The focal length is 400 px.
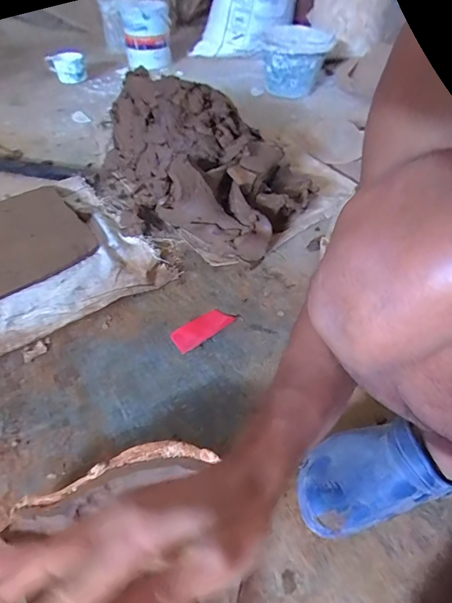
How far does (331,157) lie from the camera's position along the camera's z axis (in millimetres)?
1034

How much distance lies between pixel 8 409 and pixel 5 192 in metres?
0.59

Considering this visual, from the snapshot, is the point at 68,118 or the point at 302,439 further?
the point at 68,118

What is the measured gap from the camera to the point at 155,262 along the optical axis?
2.525 feet

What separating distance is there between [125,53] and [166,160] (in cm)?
94.6

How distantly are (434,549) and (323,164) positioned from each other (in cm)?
84.5

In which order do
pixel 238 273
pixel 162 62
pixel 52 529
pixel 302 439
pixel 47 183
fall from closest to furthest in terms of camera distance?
1. pixel 302 439
2. pixel 52 529
3. pixel 238 273
4. pixel 47 183
5. pixel 162 62

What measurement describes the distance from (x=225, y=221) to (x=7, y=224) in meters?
0.43

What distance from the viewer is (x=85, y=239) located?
850mm

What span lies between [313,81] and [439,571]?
51.63 inches

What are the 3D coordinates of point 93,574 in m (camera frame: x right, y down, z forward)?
(-0.072, 0.148, 0.217)

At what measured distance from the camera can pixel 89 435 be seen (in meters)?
0.56

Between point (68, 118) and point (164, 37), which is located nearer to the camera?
point (68, 118)

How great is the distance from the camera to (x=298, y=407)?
31.5 cm

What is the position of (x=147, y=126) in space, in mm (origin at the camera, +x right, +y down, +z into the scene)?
(-165, -370, 847)

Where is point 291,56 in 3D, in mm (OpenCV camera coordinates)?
(195, -729, 1196)

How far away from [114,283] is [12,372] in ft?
0.73

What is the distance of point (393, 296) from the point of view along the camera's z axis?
18.8 centimetres

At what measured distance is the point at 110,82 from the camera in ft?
4.55

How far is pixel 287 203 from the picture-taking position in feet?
2.62

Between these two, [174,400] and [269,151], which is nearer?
[174,400]

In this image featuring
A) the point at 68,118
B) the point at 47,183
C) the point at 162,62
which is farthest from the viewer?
the point at 162,62

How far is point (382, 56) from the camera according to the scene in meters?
1.38
